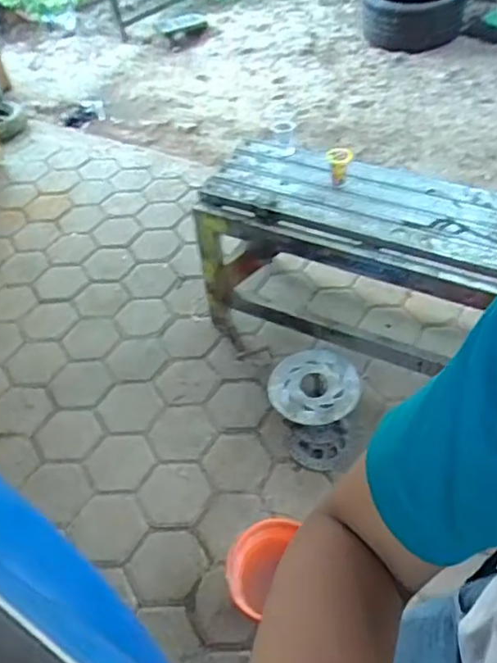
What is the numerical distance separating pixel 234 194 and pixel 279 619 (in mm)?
1548

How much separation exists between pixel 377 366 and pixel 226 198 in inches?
27.18

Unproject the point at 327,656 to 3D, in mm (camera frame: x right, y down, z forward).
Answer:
(36, 148, 267)

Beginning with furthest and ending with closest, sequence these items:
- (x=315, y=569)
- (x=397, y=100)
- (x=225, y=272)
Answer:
(x=397, y=100)
(x=225, y=272)
(x=315, y=569)

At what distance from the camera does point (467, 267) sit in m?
1.438

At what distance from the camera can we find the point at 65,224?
260.7cm

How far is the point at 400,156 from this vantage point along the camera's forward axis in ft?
8.226

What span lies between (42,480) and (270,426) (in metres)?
0.679

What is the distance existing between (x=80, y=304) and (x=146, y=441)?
71.9cm

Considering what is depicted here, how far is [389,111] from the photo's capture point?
2560 mm

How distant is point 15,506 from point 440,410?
2.839 feet

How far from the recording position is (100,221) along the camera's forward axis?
256.0cm

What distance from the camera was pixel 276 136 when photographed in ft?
5.829

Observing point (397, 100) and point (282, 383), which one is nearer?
point (282, 383)

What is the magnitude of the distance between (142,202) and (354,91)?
43.79 inches

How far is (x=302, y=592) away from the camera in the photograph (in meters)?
0.301

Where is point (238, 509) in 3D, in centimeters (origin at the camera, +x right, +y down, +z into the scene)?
(-2.7, 49.0, 161.5)

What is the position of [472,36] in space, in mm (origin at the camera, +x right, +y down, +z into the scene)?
(963, -1269, 2510)

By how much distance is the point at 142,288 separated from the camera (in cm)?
225.1

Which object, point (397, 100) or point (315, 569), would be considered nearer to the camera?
point (315, 569)

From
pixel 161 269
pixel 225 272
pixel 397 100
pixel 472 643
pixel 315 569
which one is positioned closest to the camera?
pixel 315 569

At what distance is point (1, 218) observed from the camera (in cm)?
263.3

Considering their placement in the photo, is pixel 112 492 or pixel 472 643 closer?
pixel 472 643
